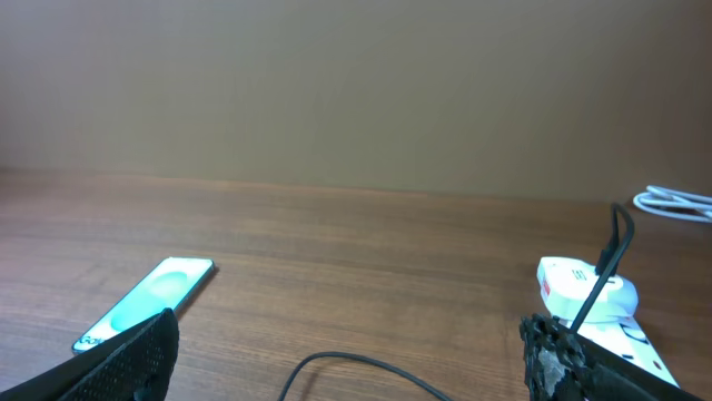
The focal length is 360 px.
> Checking: how far is the surface at 42,110 from the surface at 557,232?
97.0 cm.
> I need to know: is the surface at 517,104 nearer the camera than the surface at 460,250 is?
No.
> What's the distance between the surface at 111,51 and the surface at 480,74?
63.6 cm.
> Tell me how far into the scene the surface at 42,110 sits, measured from the camera.
72.6 cm.
> At what distance from the camera does the surface at 480,74 appear?
54.0 cm.
> Camera distance of the surface at 114,350?
7.1 cm.
